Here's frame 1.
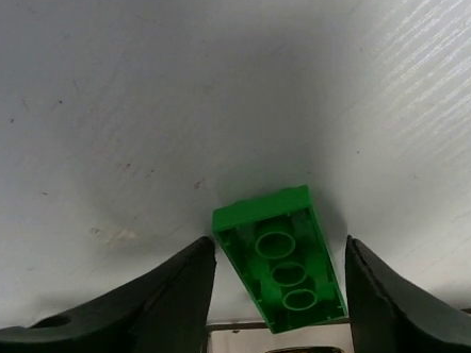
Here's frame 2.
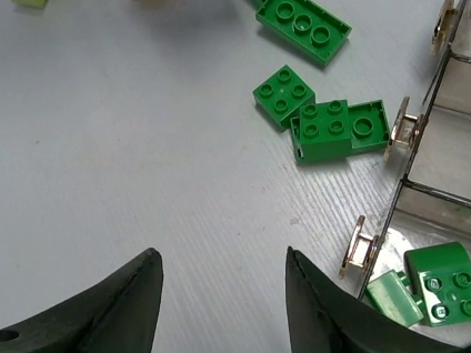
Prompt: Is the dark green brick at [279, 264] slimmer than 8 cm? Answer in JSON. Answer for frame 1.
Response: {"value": true}

